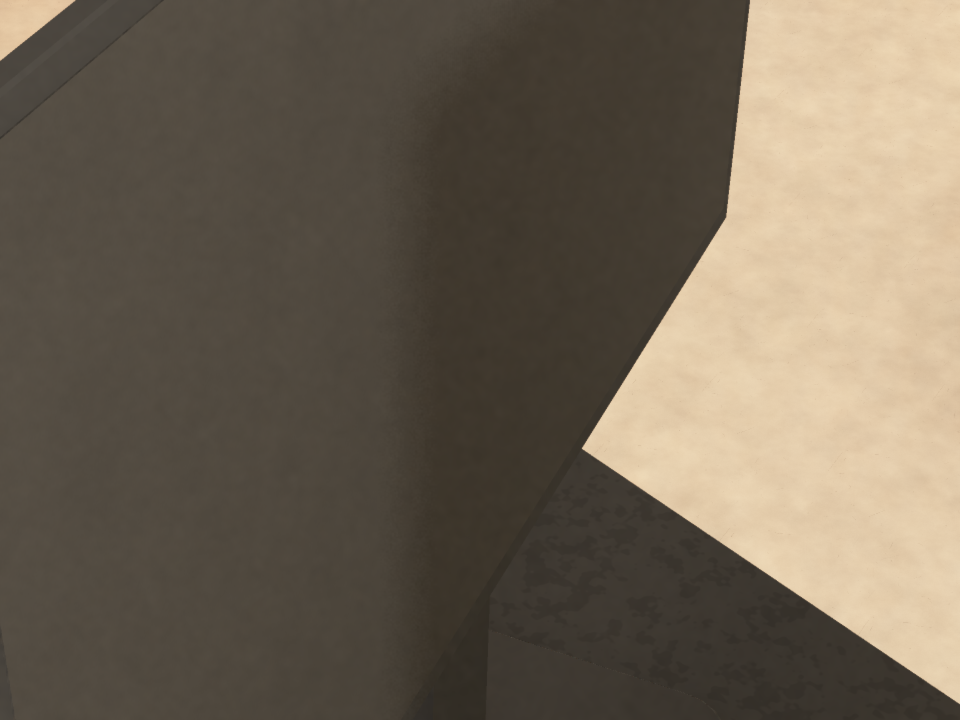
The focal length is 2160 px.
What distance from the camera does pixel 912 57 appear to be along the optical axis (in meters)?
2.90

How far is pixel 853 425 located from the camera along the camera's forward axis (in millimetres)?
2274

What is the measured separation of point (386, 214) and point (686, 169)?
1.131ft

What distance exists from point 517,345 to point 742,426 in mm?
1512

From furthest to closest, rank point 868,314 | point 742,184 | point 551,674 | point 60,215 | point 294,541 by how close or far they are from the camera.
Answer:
point 742,184, point 868,314, point 551,674, point 294,541, point 60,215

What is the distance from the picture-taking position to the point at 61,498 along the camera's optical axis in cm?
48.7

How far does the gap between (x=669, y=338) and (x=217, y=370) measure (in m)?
1.86

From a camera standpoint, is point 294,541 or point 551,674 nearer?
point 294,541

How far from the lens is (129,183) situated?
18.80 inches

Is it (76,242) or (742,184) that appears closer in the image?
(76,242)

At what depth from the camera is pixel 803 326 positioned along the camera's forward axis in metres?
2.41

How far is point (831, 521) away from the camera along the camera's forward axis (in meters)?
2.15

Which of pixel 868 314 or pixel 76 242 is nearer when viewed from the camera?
pixel 76 242

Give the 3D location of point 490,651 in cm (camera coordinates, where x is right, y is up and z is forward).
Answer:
(0.5, -13.4, 99.3)

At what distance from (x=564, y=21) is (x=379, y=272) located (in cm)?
14.6

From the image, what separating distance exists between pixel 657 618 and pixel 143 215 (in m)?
0.58

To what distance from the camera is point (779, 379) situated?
2.33 meters

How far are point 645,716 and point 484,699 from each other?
0.09m

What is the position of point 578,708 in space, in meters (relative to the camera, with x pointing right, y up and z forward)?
(0.044, -0.156, 0.966)

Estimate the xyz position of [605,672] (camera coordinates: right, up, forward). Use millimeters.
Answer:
(57, -142, 984)

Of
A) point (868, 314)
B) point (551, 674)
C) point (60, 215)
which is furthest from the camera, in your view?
point (868, 314)

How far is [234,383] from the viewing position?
558 millimetres

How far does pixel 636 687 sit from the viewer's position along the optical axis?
97.7 centimetres
